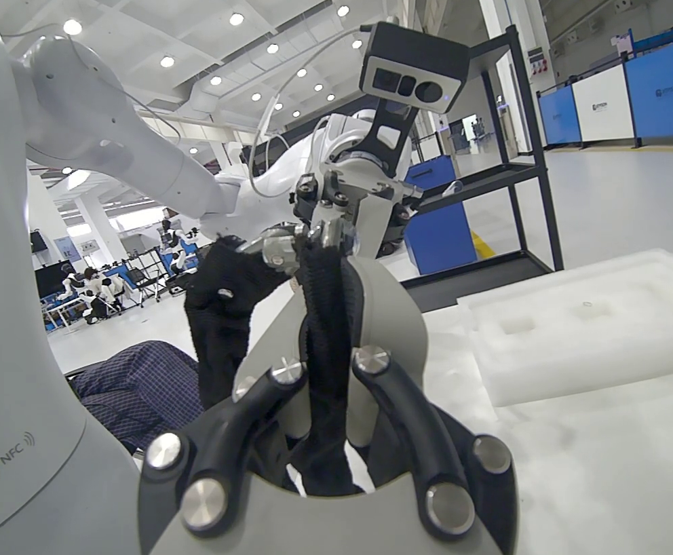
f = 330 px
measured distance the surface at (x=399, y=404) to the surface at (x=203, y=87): 309 inches
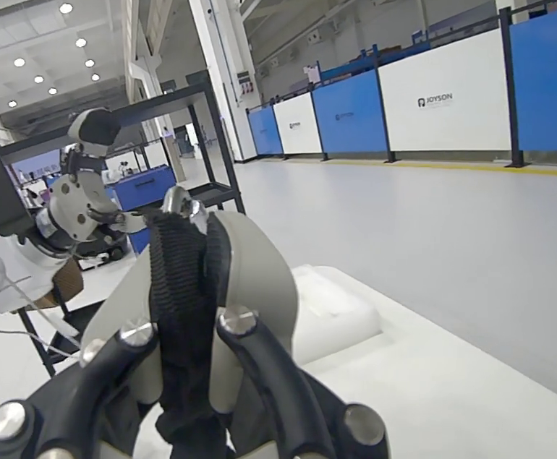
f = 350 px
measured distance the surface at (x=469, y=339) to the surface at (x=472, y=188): 72 inches
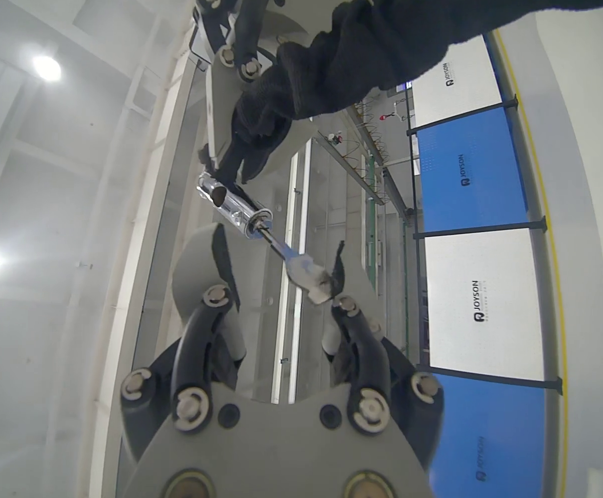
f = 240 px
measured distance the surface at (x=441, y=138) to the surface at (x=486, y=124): 18 inches
